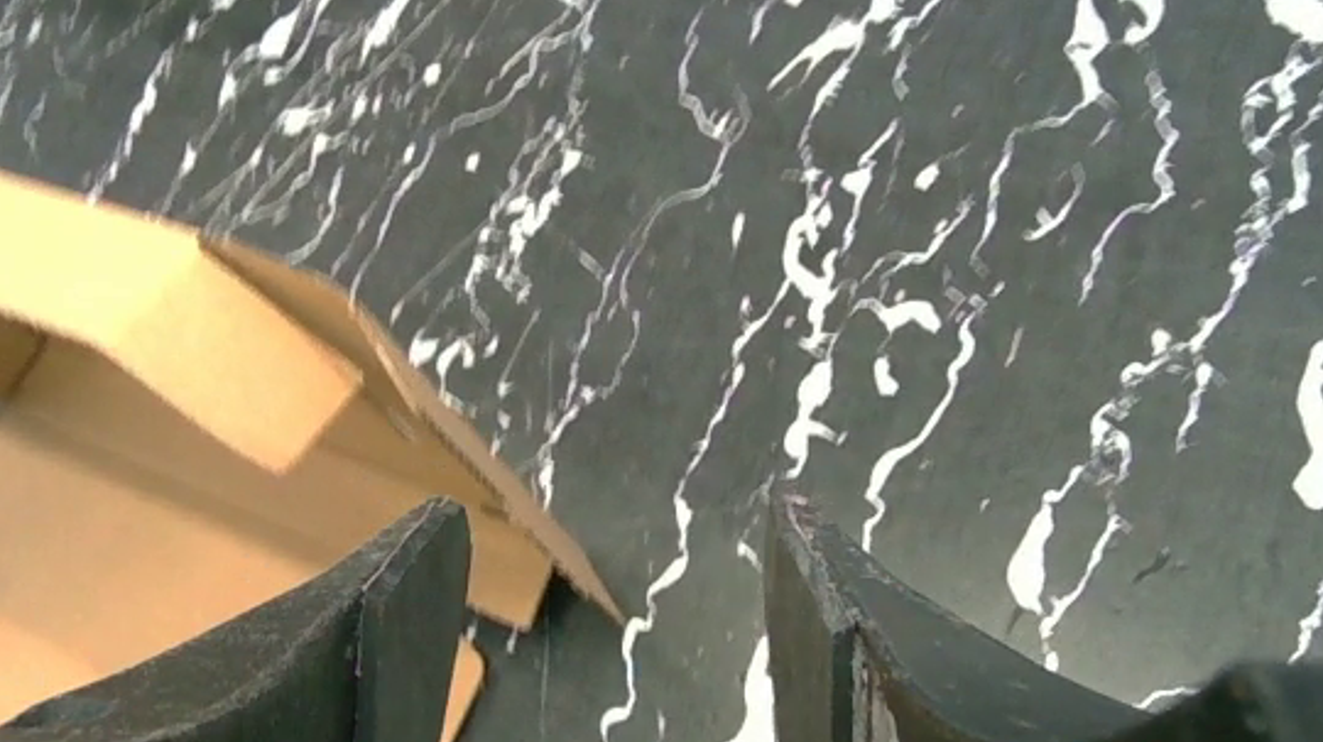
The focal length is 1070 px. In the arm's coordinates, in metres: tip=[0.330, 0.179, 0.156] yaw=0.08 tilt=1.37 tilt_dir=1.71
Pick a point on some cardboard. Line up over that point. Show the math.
Cardboard: pixel (60, 503)
Spot straight below the gripper: (776, 715)
Error right in the picture ≈ -0.235 m
Error up in the picture ≈ 0.082 m
Picture right, in the arm's axes = (cos(yaw), sin(yaw)) = (cos(0.08), sin(0.08)) = (0.997, 0.080)
Picture up, in the arm's axes = (-sin(yaw), cos(yaw)) = (-0.080, 0.997)
Move = error right × picture right + error up × picture up = -0.235 × (0.997, 0.080) + 0.082 × (-0.080, 0.997) = (-0.241, 0.063) m
Goal = tip + move = (0.330, 0.179) + (-0.241, 0.063) = (0.089, 0.242) m
Length of the move = √((-0.241)² + 0.063²) = 0.249 m
Lined up before the move (within 0.02 m)? 0.249 ≥ 0.02, so no
